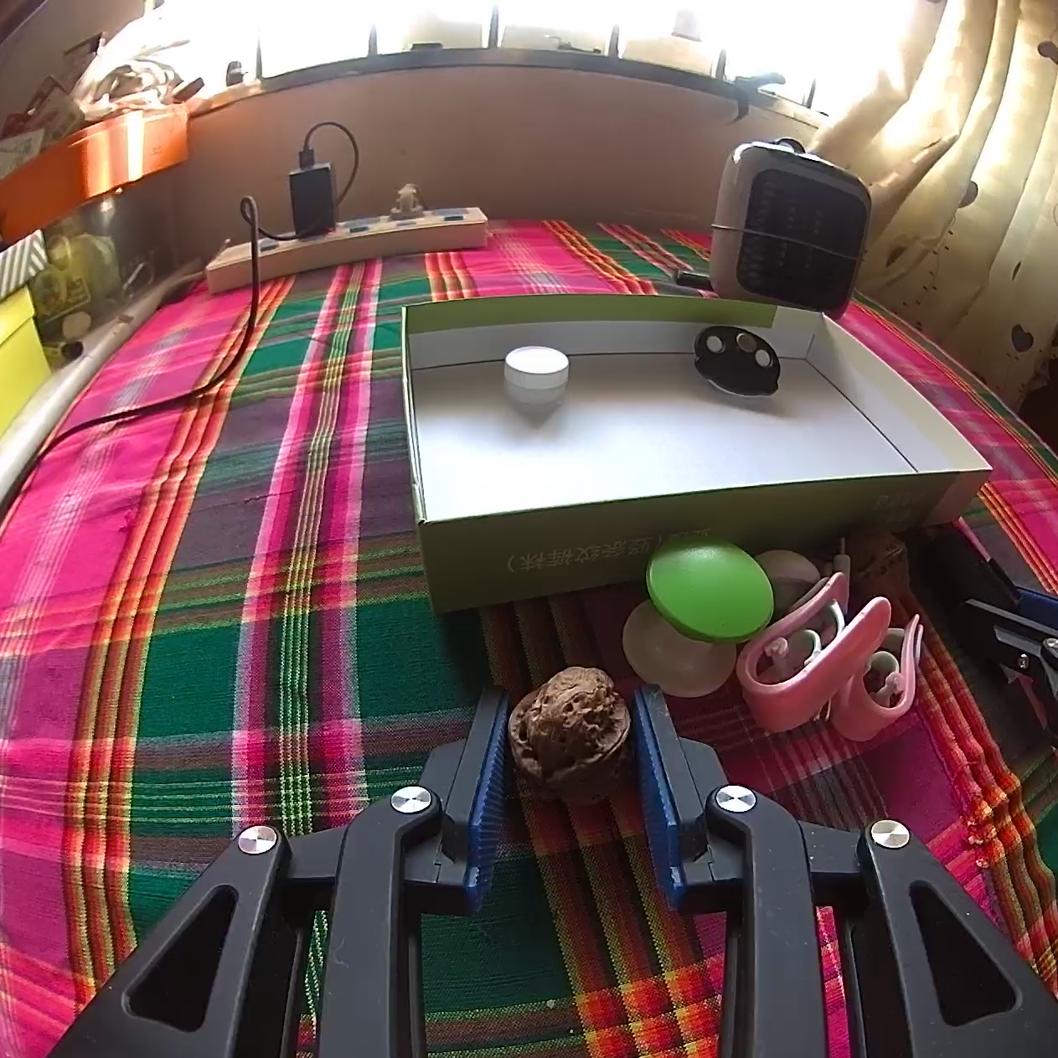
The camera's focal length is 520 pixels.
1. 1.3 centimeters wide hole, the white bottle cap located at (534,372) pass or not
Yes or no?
No.
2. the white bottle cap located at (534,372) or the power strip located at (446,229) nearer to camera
white bottle cap
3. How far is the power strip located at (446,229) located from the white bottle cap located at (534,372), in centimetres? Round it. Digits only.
28
